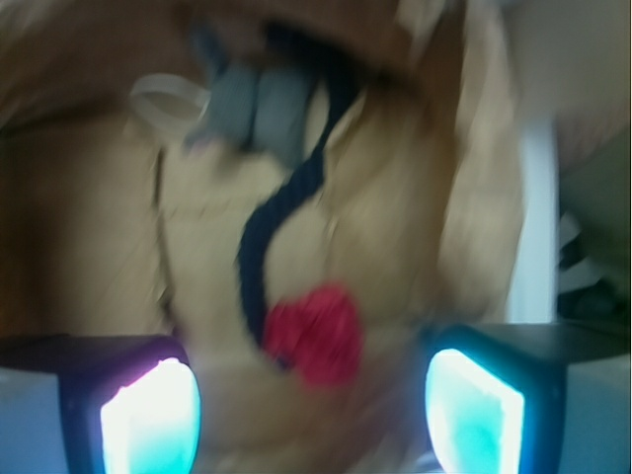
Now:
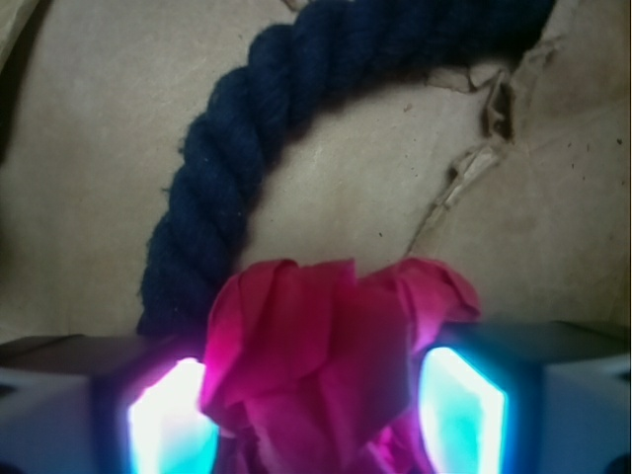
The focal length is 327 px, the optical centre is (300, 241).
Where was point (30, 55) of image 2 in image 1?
[166, 257]
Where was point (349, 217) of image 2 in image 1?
[296, 261]
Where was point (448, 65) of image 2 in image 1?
[305, 200]
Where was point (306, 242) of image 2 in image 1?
[286, 276]
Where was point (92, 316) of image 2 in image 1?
[225, 333]
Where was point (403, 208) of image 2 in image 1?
[312, 250]
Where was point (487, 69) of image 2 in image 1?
[318, 196]
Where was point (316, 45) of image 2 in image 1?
[262, 223]
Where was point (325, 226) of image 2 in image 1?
[289, 268]
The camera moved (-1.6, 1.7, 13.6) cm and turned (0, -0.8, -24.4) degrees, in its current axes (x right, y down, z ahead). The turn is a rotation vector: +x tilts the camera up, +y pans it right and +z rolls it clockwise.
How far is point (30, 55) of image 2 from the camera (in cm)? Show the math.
Match in image 1: (166, 257)
Lens distortion: too large to triangulate
Depth ≈ 6.5 cm
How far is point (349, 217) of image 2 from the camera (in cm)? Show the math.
Match in image 1: (296, 261)
Lens distortion: small
With the camera's turn undone = (296, 261) rotated by (0, 0.8, 24.4) degrees = (293, 259)
Disparity in x = 293 − 349 = -56 px
Pixels from centre = 293 − 300 = -7 px
Depth = (focal length × move right − pixels from centre × move ahead) / disparity = (327 × (-1.6) − (-7) × 13.6) / (-56) = (-523.2 − (-95.2)) / (-56) = -428 / (-56) = 7.6 cm
